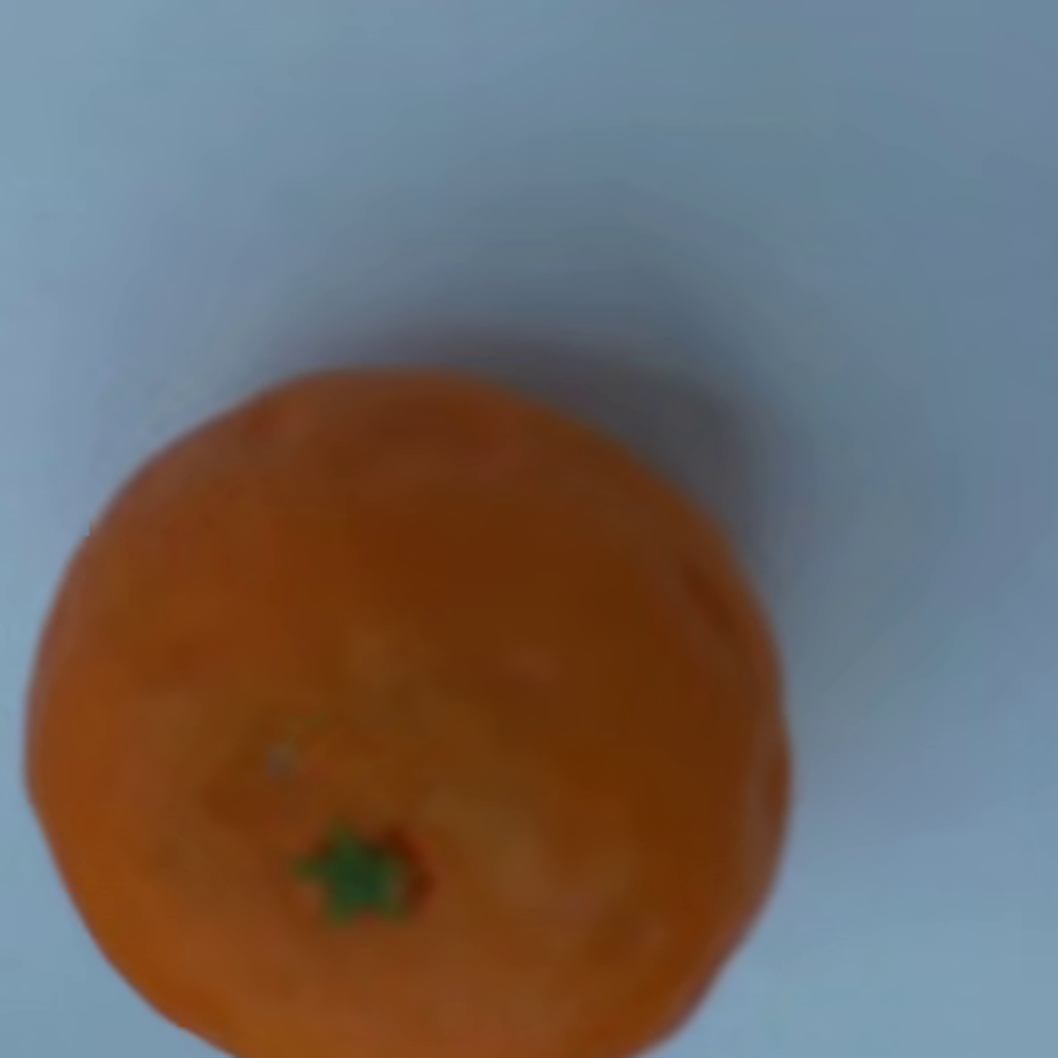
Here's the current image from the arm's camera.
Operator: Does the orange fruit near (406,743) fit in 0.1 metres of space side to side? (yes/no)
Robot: yes
